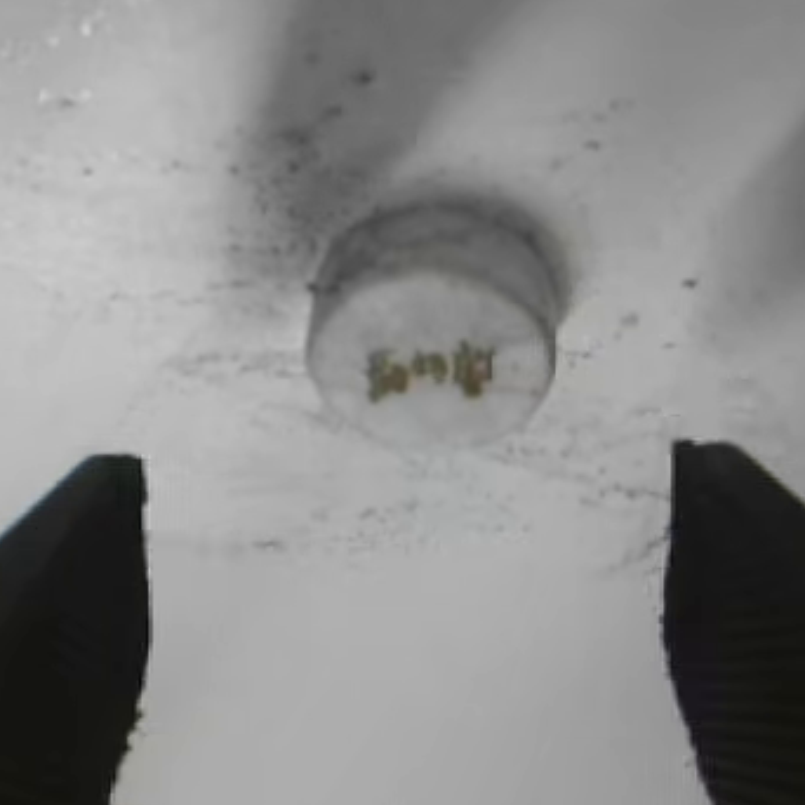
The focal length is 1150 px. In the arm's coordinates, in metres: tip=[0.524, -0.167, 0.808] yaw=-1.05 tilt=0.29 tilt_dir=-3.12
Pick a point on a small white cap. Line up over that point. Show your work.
Small white cap: at (436, 321)
Where the gripper would land: (431, 410)
Gap right in the image ≈ 0.000 m
Gap up in the image ≈ 0.014 m
Image right, in the arm's axes = (cos(yaw), sin(yaw)) = (cos(-1.05), sin(-1.05)) = (0.498, -0.867)
Image up, in the arm's axes = (-sin(yaw), cos(yaw)) = (0.867, 0.498)
Move = gap right × image right + gap up × image up = 0.000 × (0.498, -0.867) + 0.014 × (0.867, 0.498) = (0.012, 0.007) m
New position = tip + move = (0.524, -0.167) + (0.012, 0.007) = (0.536, -0.160) m
Distance to move = √(0.012² + 0.007²) = 0.014 m
Lined up before the move (within 0.02 m)? 0.014 < 0.02, so yes
